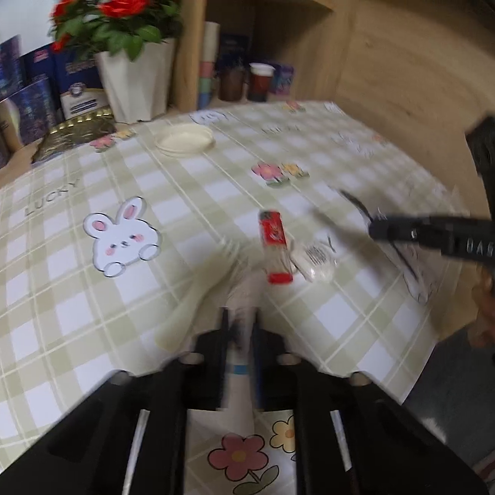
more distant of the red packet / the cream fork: The red packet
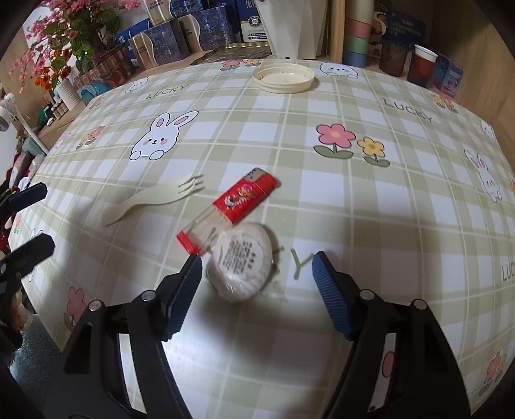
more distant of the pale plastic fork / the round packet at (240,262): The pale plastic fork
